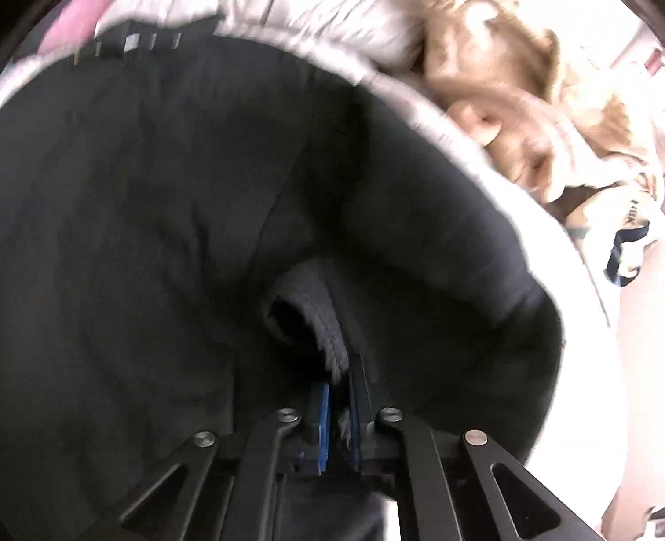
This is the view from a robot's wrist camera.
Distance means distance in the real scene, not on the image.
Please determine how far apart pixel (411, 389) and pixel (386, 352) are.
Answer: 2.8 cm
Where along the depth axis is pixel (209, 179), counting from the camera?
Answer: 15.9 cm
How far does pixel (160, 109) lie from the point of view of this shot?
Answer: 16.0 cm
Depth of pixel (235, 171) from the viewer?
Answer: 16.4 cm
For the log: distance between pixel (175, 229) and pixel (160, 109)?
Answer: 11.7 cm
how far is it pixel (505, 309) to pixel (235, 171)
Answer: 19.4 cm
How far back from the lens is pixel (175, 229)?
Answer: 14.7 cm
